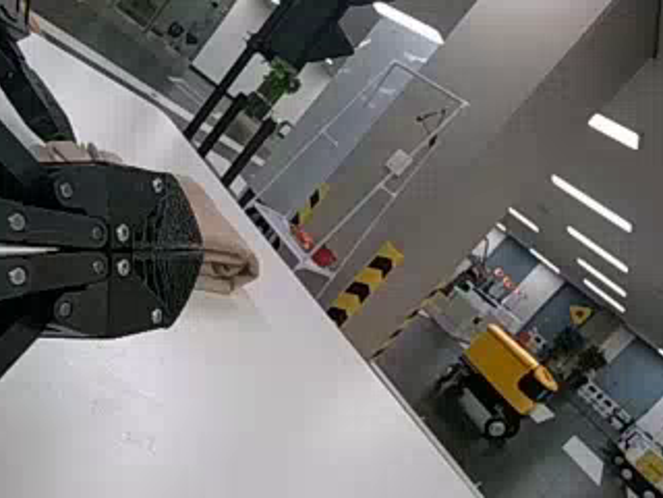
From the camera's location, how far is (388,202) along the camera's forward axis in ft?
7.623

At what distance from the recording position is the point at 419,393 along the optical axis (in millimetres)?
3533

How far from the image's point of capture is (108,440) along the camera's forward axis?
0.275 m

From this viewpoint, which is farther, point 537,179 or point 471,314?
point 471,314

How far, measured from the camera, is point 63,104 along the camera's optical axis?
70.7cm

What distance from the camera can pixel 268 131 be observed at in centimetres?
250.5

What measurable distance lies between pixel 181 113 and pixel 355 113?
14.441 ft

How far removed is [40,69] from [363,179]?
6.542ft

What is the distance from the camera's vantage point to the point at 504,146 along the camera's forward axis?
235.1 centimetres

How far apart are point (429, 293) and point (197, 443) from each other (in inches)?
111.54

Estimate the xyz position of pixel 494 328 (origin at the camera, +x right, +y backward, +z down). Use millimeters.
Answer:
(1491, -4047, 731)

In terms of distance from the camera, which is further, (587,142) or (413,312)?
(587,142)

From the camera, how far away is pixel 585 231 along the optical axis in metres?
7.527

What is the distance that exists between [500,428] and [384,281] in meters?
2.146

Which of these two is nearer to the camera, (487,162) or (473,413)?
(487,162)

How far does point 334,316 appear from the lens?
2.510 meters

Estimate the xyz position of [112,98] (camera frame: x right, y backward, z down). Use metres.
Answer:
(-0.427, -0.895, -0.294)
